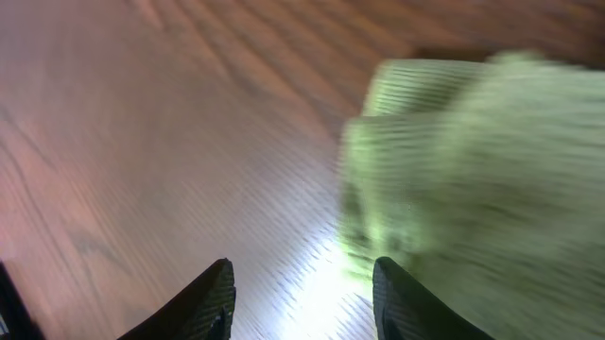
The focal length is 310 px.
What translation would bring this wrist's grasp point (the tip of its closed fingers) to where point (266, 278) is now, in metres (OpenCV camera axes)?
(-0.019, 0.029, 0.084)

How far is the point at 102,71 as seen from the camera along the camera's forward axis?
0.249 meters

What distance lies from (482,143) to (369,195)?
49 mm

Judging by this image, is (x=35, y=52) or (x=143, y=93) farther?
(x=35, y=52)

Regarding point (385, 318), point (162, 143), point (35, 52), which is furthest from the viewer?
point (35, 52)

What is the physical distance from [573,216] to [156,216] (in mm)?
236

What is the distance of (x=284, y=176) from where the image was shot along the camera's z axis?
16.8 cm

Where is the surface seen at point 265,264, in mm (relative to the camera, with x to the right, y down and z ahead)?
(-20, 56, 179)

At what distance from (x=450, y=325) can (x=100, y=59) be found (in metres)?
0.296

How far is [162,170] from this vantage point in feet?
0.719

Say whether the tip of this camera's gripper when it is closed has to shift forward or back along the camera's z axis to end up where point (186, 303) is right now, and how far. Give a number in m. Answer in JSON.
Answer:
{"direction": "back", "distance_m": 0.029}

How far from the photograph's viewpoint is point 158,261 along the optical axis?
22.9cm

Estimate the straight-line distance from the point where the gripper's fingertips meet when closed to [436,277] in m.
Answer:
0.068

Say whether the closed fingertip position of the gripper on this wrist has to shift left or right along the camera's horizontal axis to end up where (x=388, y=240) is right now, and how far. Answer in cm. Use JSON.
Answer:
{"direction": "right", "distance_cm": 4.0}

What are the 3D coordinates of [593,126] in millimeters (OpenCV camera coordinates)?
(97, -14, 100)

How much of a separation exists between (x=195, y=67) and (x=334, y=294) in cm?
15.9

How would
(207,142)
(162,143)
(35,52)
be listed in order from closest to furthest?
(207,142) → (162,143) → (35,52)

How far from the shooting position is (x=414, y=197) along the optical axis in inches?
5.05

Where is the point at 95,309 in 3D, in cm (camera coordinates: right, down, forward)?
(-19.1, 13.1, 28.3)

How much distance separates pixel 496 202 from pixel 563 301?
40 mm

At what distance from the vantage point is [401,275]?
7.9 centimetres

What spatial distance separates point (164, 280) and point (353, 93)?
19.2cm

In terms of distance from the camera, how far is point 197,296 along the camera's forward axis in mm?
69

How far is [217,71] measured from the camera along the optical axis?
0.186 meters

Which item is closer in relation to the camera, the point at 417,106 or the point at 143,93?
the point at 417,106

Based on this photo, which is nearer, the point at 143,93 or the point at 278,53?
the point at 278,53

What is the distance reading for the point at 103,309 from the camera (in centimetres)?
27.5
